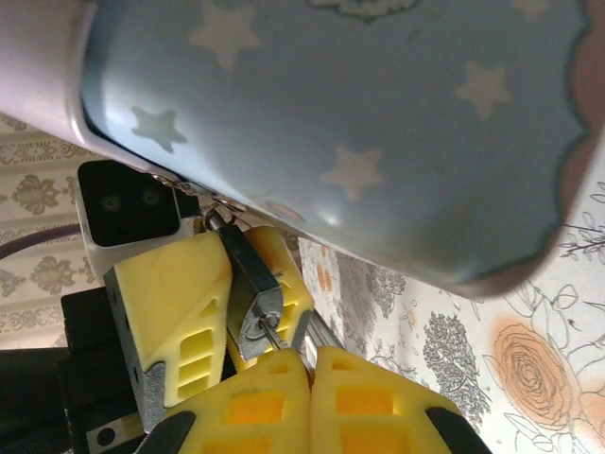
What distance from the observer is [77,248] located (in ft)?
2.10

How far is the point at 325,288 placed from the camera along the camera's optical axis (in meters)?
0.48

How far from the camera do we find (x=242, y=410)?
0.237 ft

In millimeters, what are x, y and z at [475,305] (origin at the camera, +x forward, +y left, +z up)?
(169, -78, -37)

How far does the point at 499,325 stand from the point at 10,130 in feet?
2.47

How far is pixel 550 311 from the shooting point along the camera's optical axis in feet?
0.41

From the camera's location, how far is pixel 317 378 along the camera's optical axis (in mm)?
74

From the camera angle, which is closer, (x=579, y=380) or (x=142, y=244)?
(x=579, y=380)

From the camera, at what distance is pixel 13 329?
0.63 metres

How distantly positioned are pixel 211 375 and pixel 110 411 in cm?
5.4

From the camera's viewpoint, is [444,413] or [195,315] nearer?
[444,413]

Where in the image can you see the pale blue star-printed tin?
(331, 123)

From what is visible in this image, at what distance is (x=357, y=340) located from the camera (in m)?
0.37

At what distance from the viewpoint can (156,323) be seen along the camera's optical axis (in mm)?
103

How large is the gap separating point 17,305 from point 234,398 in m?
0.75

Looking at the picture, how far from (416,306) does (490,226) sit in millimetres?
192

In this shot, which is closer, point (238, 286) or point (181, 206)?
point (238, 286)

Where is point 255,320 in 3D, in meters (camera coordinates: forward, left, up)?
(0.104, 0.014, -0.026)

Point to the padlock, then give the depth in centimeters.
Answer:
[249,283], 10.0 centimeters

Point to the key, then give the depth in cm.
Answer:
[274,339], 11.2 cm
